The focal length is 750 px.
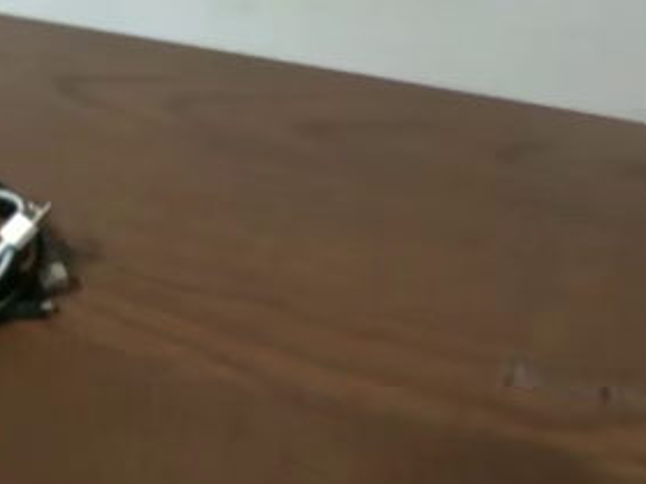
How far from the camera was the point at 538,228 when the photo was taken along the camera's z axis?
1.463 feet

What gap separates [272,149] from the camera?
0.503m

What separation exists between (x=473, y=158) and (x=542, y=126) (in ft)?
0.271

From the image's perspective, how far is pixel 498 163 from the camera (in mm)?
506

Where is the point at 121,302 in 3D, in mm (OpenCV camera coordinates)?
(-99, 29, 373)

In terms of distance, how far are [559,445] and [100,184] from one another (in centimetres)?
29.8

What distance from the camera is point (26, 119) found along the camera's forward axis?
0.516 m

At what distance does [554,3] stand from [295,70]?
20.8cm

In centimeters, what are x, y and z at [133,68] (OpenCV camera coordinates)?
(-15.0, -13.8, 59.4)

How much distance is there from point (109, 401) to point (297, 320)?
9.5 centimetres

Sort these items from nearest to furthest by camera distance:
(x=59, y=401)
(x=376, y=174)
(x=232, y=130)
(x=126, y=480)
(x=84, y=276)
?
(x=126, y=480) < (x=59, y=401) < (x=84, y=276) < (x=376, y=174) < (x=232, y=130)

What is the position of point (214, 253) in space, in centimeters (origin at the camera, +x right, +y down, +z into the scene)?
(-5.8, 0.6, 40.8)

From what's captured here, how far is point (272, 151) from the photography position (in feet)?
1.642

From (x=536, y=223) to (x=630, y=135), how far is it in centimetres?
15.9

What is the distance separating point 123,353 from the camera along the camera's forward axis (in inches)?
13.60

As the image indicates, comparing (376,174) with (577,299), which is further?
(376,174)

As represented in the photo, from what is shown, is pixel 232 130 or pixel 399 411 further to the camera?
pixel 232 130

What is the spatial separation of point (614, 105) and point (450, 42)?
0.137m

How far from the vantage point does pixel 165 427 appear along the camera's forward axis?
314 millimetres

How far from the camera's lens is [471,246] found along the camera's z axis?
1.400 feet

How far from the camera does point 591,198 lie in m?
0.476

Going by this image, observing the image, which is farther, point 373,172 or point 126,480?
point 373,172

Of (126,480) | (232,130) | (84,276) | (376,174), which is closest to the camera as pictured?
(126,480)
